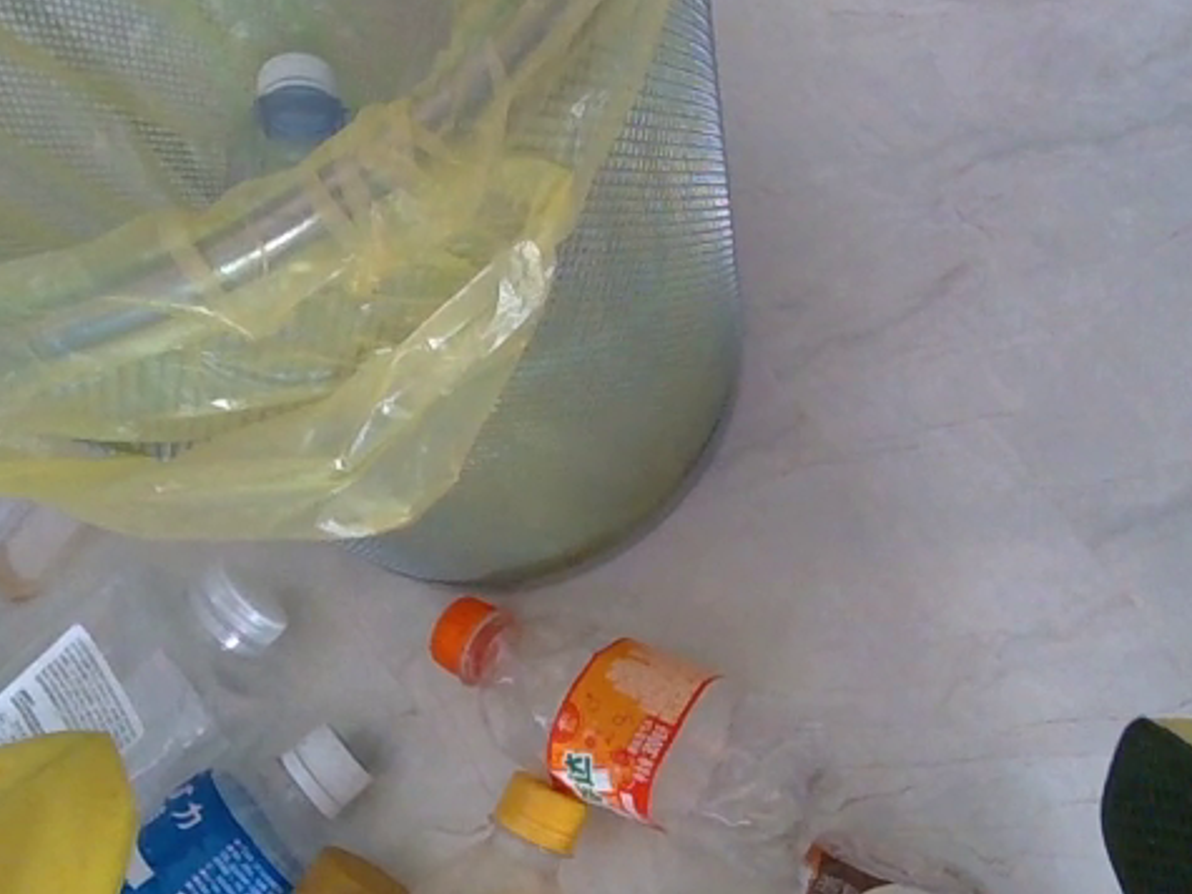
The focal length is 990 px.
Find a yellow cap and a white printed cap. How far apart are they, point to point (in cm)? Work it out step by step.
Yellow cap: at (538, 814), depth ≈ 33.4 cm
White printed cap: at (292, 69), depth ≈ 40.0 cm
Offset across the image ≈ 29.5 cm
Depth offset = 40.0 - 33.4 = 6.6 cm
Total distance = √(offset across the image² + depth offset²) = √(29.5² + 6.6²) = 30.2 cm
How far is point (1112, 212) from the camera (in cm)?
41.5
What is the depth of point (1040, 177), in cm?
42.9
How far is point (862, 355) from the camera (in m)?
0.416
